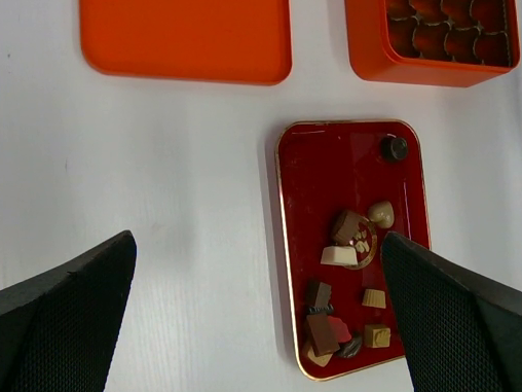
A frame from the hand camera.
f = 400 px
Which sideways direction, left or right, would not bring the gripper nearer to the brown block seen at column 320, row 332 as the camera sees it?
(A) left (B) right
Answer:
(A) left
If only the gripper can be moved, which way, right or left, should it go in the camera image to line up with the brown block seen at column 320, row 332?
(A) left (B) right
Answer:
(B) right
